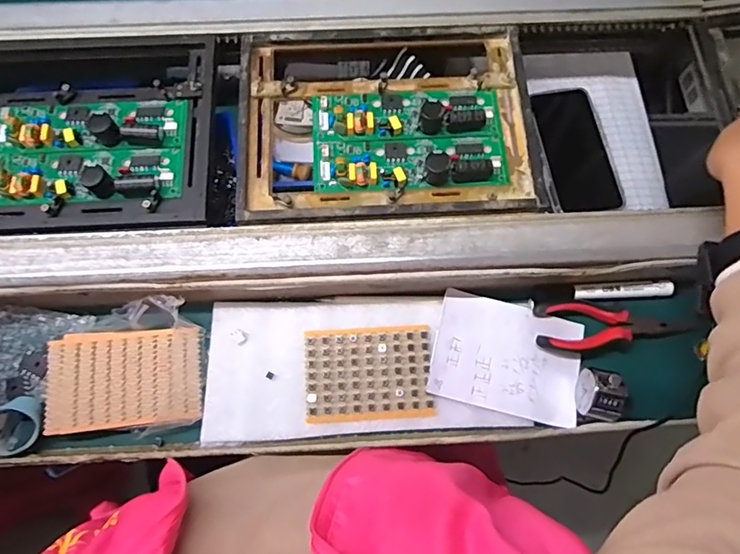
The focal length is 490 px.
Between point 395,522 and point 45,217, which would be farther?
point 45,217

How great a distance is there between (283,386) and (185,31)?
395mm

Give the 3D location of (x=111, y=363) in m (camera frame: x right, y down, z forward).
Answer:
(-0.250, 0.084, 0.476)

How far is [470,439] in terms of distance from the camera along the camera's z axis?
45.0 centimetres

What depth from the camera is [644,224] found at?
1.515 ft

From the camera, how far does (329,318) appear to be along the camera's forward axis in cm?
49.3

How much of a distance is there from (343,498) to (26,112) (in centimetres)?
51.0

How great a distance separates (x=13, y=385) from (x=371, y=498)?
1.283 feet

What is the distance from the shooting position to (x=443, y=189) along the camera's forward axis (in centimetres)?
48.9

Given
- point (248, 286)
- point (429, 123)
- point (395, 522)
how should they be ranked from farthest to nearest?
point (429, 123) > point (248, 286) > point (395, 522)

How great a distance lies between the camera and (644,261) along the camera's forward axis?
0.456 m

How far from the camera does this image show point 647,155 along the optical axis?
616mm

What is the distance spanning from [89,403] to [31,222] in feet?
0.608

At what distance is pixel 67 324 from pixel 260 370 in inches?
7.96

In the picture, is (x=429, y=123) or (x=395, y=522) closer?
(x=395, y=522)

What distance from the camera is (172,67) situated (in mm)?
650

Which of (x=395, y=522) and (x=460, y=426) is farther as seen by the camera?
(x=460, y=426)

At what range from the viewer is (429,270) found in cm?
45.4

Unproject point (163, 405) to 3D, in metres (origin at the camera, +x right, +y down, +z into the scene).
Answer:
(-0.197, 0.123, 0.470)

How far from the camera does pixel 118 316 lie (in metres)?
0.482

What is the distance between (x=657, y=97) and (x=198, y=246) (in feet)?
4.361

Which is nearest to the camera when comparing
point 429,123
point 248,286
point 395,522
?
point 395,522

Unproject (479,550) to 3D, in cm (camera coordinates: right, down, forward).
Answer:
(5.6, 14.1, 25.3)
